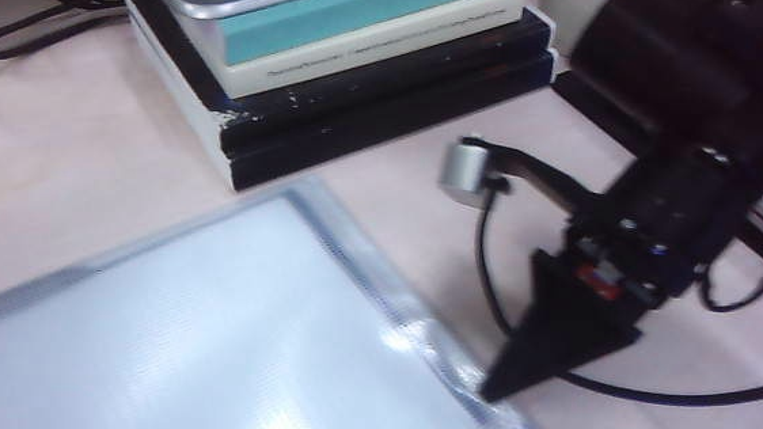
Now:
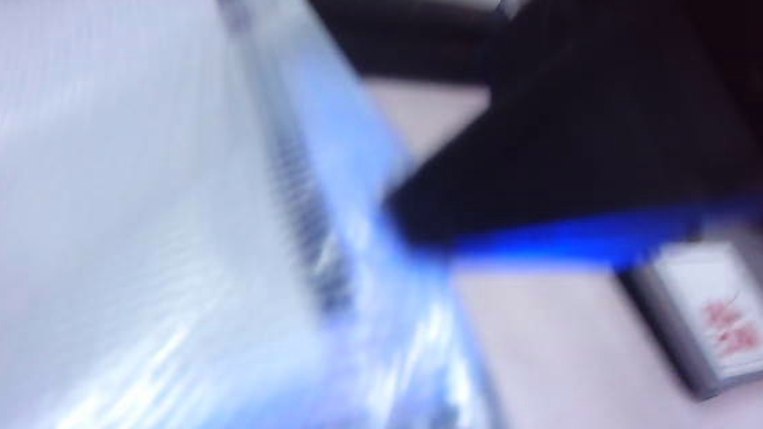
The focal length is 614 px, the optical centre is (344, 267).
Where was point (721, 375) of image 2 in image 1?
out of view
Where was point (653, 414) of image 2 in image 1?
out of view
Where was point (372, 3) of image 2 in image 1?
[412, 66]
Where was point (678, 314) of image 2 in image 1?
out of view
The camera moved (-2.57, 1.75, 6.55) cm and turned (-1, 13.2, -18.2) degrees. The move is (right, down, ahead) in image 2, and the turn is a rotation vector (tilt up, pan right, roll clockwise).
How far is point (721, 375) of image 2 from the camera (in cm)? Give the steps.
Match in image 1: out of view, so can't triangulate
Estimated depth ~ 36.5 cm
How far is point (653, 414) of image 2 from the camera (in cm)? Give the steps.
Match in image 1: out of view, so can't triangulate
Estimated depth ~ 35.4 cm
